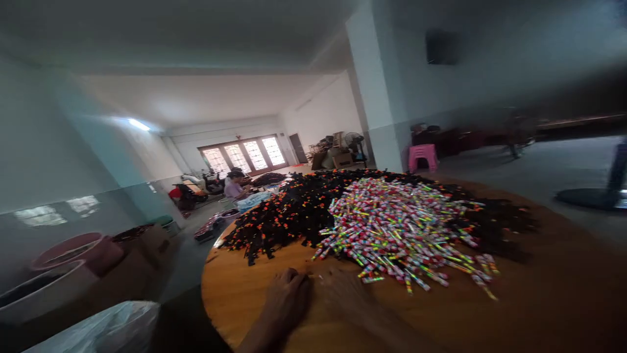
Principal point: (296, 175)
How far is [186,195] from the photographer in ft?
18.882

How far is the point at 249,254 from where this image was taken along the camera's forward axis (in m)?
0.561

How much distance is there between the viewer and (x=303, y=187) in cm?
67.5

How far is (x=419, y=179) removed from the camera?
69.3 cm

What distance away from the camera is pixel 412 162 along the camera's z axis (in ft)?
9.025

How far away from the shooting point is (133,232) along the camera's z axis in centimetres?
205.9

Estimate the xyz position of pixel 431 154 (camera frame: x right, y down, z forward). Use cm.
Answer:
(211.2, -44.4, 239.4)

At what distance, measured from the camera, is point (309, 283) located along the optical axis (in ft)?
1.280

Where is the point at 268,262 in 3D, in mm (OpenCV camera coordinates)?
(-93, 382, 512)

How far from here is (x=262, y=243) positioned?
0.595m

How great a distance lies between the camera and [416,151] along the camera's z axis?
102.33 inches

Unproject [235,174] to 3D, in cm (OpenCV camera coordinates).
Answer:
(-103.1, -4.5, 259.6)

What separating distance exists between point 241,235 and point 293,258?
29.9 centimetres
